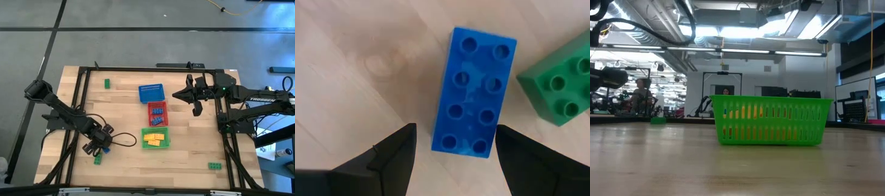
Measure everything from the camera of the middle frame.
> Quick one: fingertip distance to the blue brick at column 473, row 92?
About 2.7 cm straight-line.
